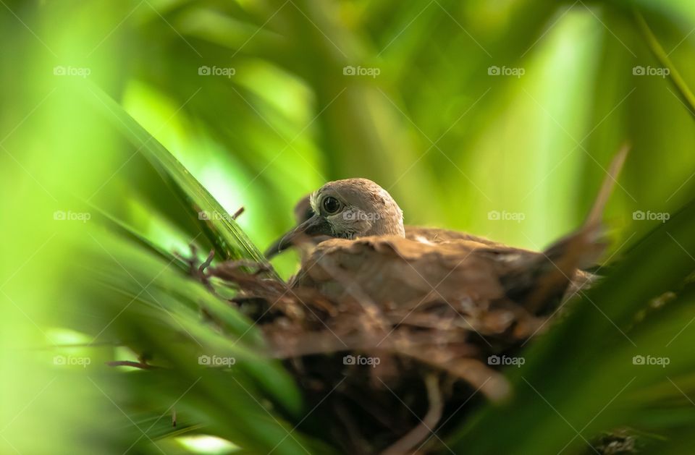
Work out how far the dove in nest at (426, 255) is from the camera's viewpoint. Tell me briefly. About 14.9 inches.
